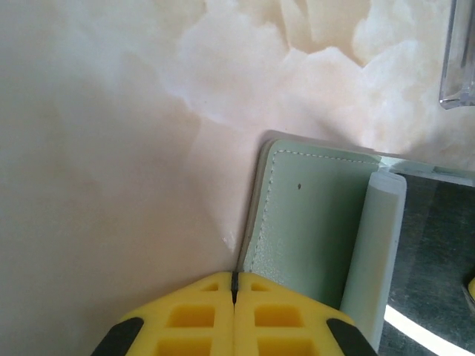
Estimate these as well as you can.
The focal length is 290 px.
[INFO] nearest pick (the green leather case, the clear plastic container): The green leather case.
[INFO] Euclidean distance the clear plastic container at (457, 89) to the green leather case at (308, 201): 0.105 meters.
